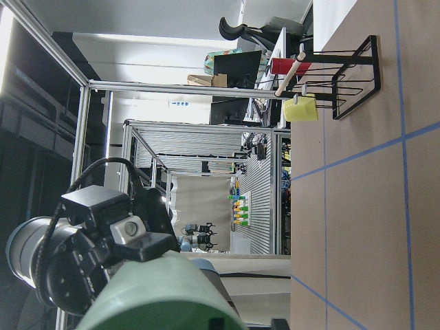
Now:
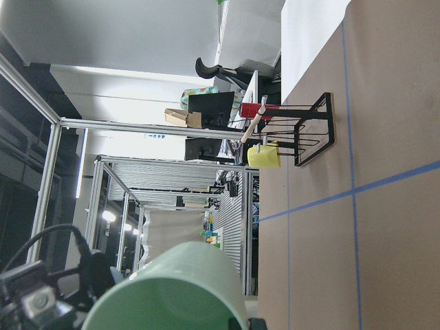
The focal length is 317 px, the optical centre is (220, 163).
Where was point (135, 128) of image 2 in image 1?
[164, 89]
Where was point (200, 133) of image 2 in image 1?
[228, 92]
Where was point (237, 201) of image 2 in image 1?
[265, 164]
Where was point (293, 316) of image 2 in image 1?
[329, 270]
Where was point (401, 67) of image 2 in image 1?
out of view
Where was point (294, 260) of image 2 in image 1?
[331, 216]
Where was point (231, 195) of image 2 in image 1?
[259, 158]
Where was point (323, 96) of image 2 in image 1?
[368, 40]
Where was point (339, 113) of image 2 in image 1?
[386, 57]
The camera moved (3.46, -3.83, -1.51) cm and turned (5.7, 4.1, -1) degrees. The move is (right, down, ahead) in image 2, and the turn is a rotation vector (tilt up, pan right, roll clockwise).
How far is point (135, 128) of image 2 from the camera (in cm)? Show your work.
In image 1: (164, 89)
Lens distortion: small
With the camera's turn undone = (164, 89) rotated by (-5.7, -4.1, 1) degrees = (143, 120)
Shift in x = 143 - 135 = 8 px, too small to triangulate
Depth by eye ≈ 145.4 cm
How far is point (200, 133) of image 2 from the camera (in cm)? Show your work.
In image 1: (228, 92)
Lens distortion: small
With the camera's turn undone = (228, 92) rotated by (-5.7, -4.1, 1) degrees = (206, 124)
Shift in y = 124 - 133 = -9 px, too small to triangulate
Depth by eye ≈ 146.6 cm
